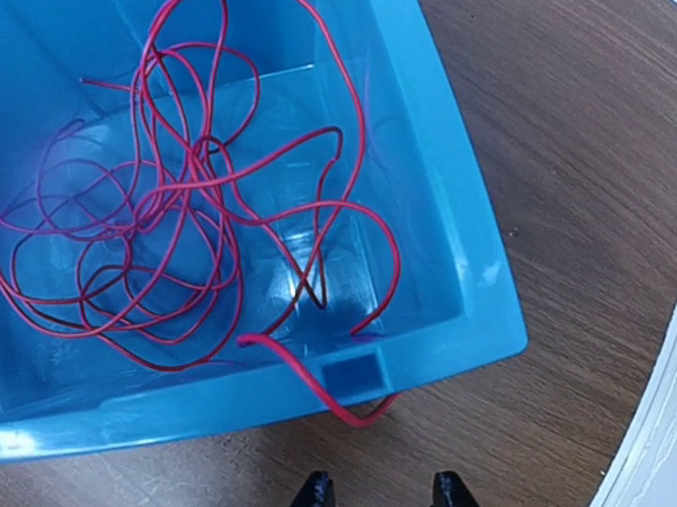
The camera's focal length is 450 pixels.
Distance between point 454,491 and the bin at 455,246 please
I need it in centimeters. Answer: 5.0 cm
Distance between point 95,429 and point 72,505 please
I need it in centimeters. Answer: 15.9 cm
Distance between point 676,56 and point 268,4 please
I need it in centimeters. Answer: 27.9 cm
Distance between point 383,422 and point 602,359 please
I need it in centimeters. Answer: 11.8 cm
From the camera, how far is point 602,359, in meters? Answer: 0.197 m
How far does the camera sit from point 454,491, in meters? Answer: 0.078 m
